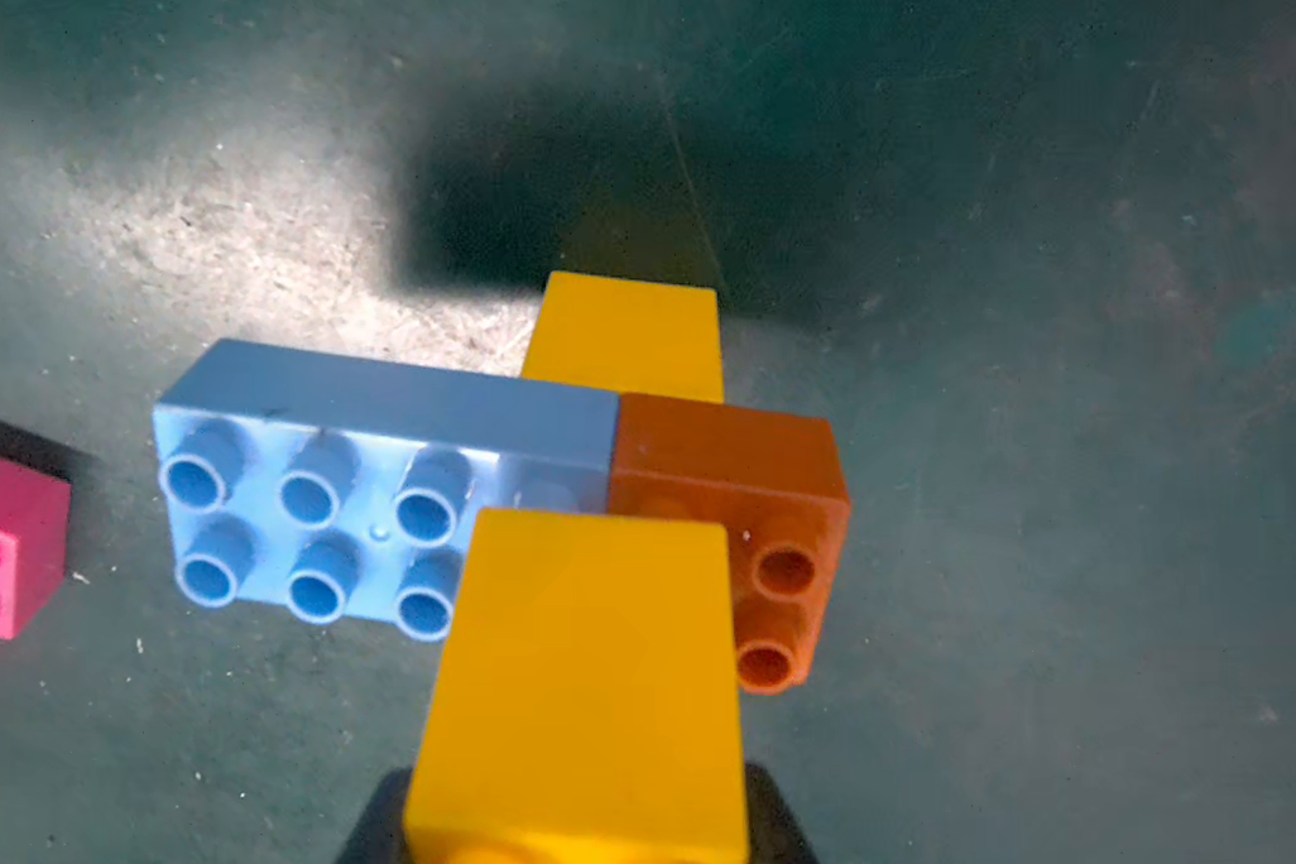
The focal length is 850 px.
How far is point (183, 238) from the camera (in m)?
0.174
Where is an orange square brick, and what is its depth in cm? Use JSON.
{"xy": [729, 465], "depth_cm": 10.7}
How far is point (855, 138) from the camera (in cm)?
14.8
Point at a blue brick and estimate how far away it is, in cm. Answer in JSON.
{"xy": [334, 465], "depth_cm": 10.8}
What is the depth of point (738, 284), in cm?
16.3
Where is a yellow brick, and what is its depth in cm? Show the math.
Pixel: (577, 834)
Endpoints: (417, 766), (743, 790)
Size in the image = √((743 − 417)² + (790 − 766)²) = 327 px
Real size ≈ 2.9 cm
Distance = focal length × real size / size in the image = 850 × 2.9 / 327 = 7.5 cm
